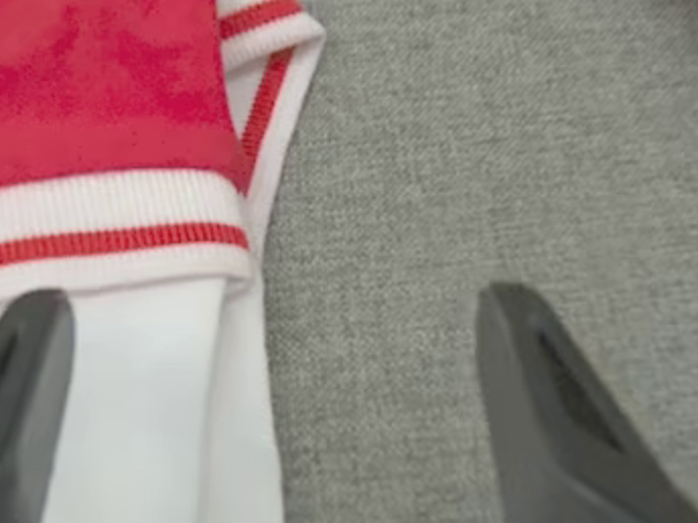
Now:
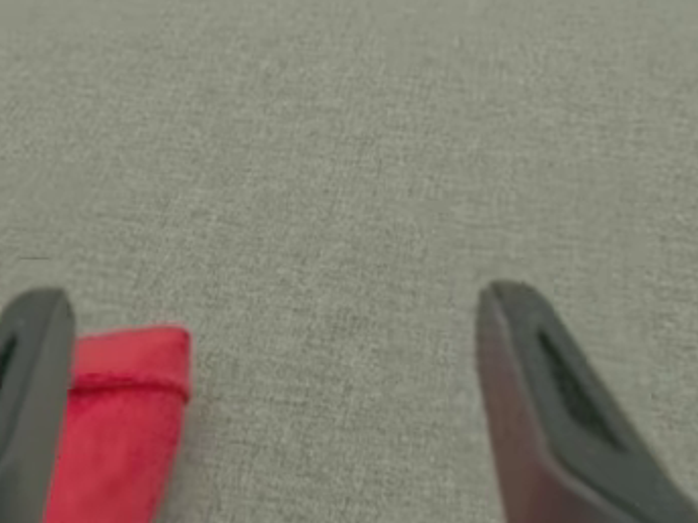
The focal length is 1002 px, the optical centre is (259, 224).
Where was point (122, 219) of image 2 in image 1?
out of view
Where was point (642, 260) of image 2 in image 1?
out of view
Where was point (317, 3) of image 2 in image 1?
out of view
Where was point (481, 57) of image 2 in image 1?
out of view
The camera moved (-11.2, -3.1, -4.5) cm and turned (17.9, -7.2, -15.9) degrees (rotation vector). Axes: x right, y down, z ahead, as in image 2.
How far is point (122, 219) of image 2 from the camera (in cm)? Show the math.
In image 1: out of view, so can't triangulate
Depth: about 29.0 cm
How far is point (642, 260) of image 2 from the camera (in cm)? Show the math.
In image 1: out of view, so can't triangulate
Depth: about 26.5 cm
